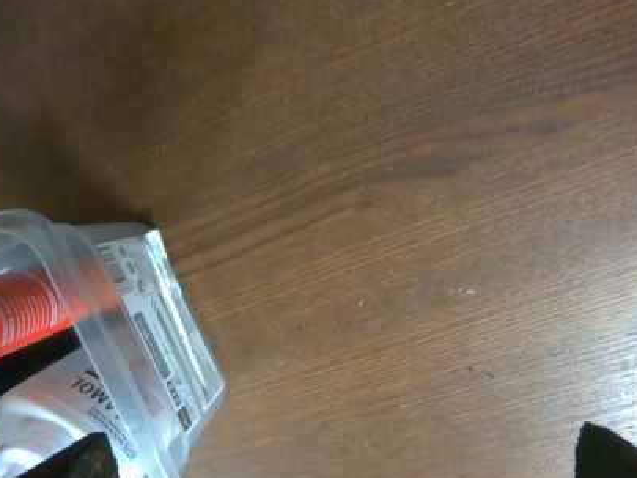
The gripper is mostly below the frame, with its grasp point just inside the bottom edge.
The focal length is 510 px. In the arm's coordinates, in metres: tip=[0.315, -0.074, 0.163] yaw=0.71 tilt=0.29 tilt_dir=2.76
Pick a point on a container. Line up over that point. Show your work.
Container: pixel (150, 356)
Spot straight below the gripper: (372, 284)
Error right in the image ≈ -0.089 m
Error up in the image ≈ -0.020 m
Image right, in the arm's axes = (cos(yaw), sin(yaw)) = (cos(0.71), sin(0.71)) = (0.758, 0.652)
Image up, in the arm's axes = (-sin(yaw), cos(yaw)) = (-0.652, 0.758)
Move = error right · image right + error up · image up = -0.089 · (0.758, 0.652) + (-0.020) · (-0.652, 0.758) = (-0.054, -0.073) m
New position = tip + move = (0.315, -0.074) + (-0.054, -0.073) = (0.261, -0.147) m
Distance to move = √((-0.054)² + (-0.073)²) = 0.091 m
Lined up to begin with (within 0.02 m)? 0.091 ≥ 0.02, so no
